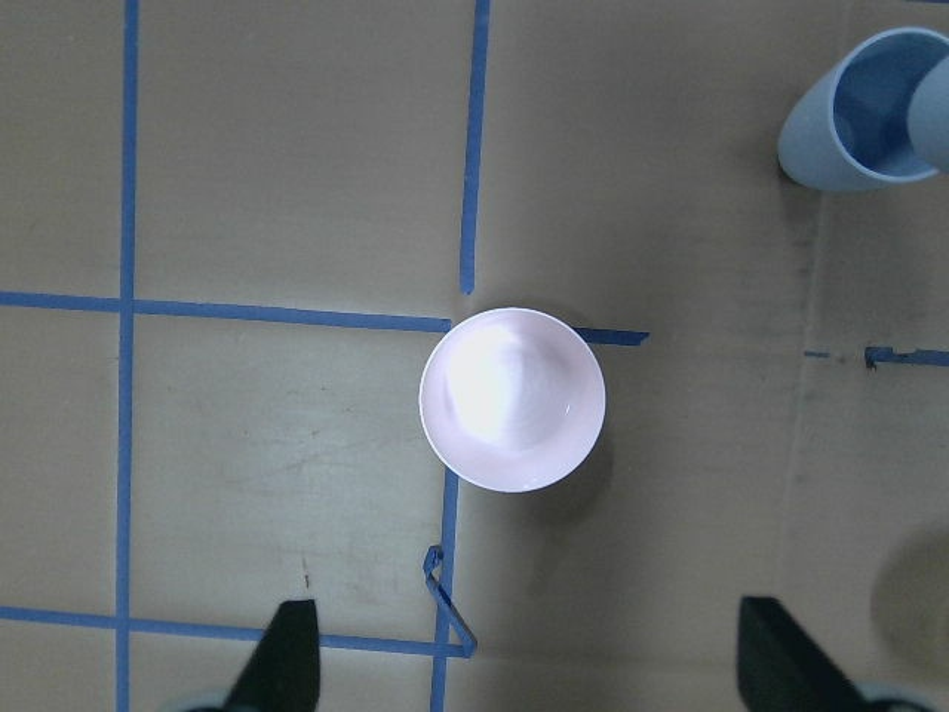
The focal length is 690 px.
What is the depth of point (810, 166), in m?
0.409
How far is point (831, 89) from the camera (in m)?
0.359
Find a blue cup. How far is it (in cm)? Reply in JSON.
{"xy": [838, 144], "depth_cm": 35.9}
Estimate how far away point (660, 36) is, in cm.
45.3
